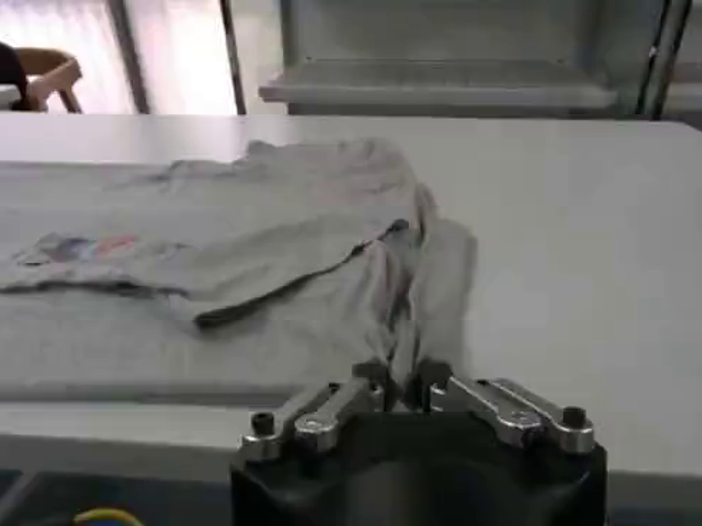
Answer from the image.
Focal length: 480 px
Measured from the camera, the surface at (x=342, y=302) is 11.3 in away.
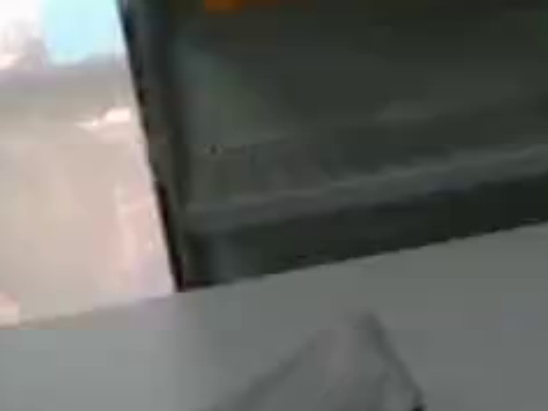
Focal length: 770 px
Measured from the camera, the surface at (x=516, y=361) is 16.0 in away.
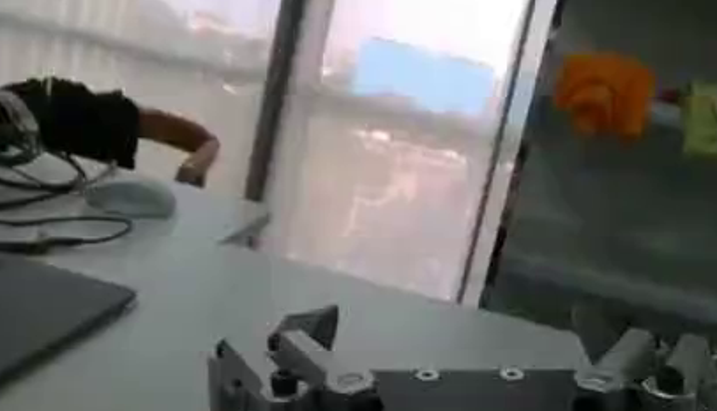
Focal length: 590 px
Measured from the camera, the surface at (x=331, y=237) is 73.2 in away.
